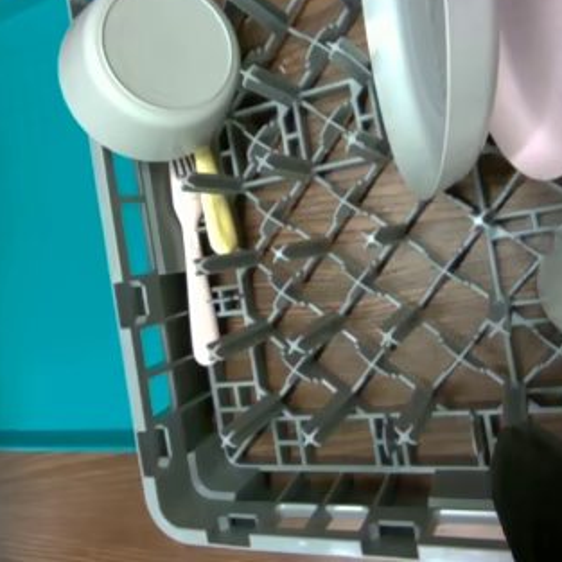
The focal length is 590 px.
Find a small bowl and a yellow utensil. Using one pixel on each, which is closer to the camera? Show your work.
Small bowl: pixel (149, 49), depth: about 34.4 cm
Yellow utensil: pixel (218, 210), depth: about 40.7 cm
Comparison: 34.4 < 40.7
Answer: small bowl
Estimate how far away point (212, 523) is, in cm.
36.0
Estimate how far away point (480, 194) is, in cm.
35.0
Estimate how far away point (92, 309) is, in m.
0.51
